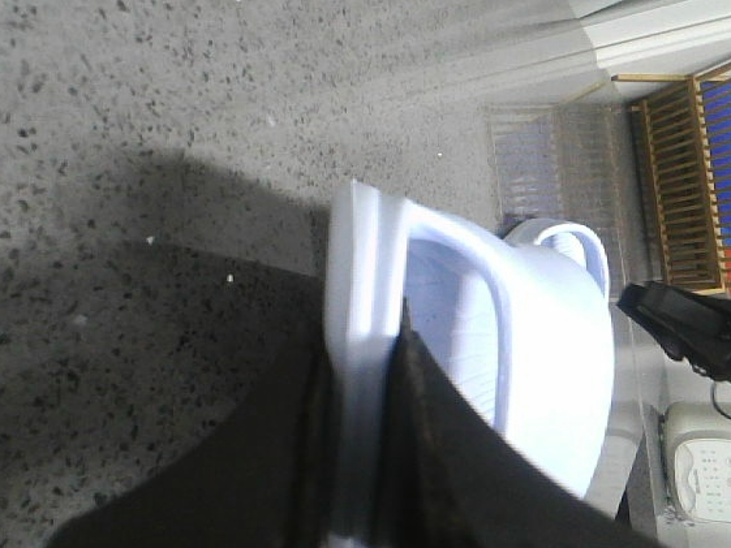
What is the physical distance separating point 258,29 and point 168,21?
0.145ft

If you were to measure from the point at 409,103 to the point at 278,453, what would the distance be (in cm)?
27.5

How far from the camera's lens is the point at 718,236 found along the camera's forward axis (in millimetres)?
1228

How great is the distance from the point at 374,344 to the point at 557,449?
0.110 metres

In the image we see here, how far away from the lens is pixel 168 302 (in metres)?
0.167

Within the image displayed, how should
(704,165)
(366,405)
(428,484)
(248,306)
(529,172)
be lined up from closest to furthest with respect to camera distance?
(428,484) < (366,405) < (248,306) < (529,172) < (704,165)

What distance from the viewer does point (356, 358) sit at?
114mm

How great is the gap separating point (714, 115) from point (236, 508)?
1372mm

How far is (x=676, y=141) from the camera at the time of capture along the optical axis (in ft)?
4.213

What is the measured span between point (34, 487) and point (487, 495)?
0.104m

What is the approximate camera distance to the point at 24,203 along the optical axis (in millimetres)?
134

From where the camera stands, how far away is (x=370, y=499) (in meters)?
0.112

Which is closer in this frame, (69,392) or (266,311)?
(69,392)

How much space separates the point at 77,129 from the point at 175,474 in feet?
0.345

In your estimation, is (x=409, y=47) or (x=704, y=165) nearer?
(x=409, y=47)

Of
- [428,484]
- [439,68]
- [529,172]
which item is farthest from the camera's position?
[529,172]

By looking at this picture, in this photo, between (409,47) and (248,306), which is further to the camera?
(409,47)

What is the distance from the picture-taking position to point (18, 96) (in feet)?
0.440

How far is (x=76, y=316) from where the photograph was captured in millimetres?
143

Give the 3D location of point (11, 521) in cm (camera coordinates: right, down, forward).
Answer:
(-6.9, 4.8, 12.8)

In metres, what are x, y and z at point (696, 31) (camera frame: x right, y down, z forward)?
(0.520, -0.381, 0.992)

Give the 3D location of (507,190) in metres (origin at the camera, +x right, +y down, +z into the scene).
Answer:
(0.106, -0.063, 0.476)

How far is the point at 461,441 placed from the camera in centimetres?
8.1
